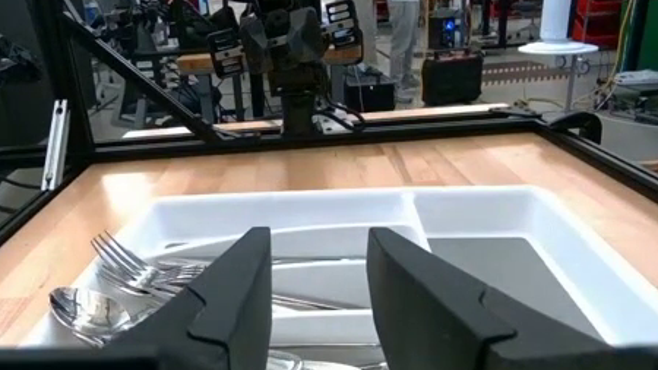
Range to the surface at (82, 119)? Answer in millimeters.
761 mm

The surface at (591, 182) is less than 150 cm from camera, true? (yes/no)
yes

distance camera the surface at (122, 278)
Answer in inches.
13.4 in

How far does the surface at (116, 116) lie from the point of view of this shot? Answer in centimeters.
321.2 cm

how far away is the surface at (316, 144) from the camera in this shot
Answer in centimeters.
81.6 cm

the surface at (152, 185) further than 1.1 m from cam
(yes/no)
no

